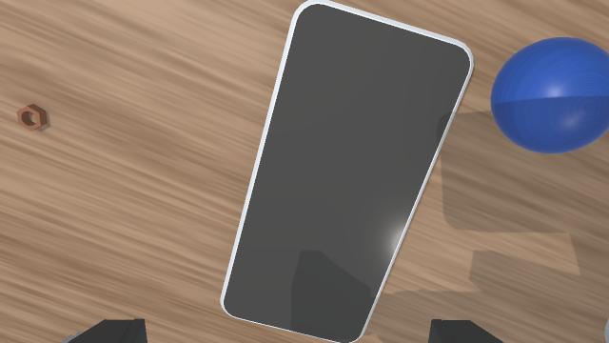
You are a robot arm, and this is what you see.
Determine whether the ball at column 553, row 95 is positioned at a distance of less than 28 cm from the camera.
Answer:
Yes
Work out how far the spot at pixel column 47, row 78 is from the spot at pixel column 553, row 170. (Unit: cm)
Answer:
About 22.7 cm
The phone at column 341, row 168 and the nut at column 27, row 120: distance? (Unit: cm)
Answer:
About 13.9 cm
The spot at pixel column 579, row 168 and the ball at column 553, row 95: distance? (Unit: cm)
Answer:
About 6.9 cm
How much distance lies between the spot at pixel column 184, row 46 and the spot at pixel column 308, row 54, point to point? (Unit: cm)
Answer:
About 5.3 cm
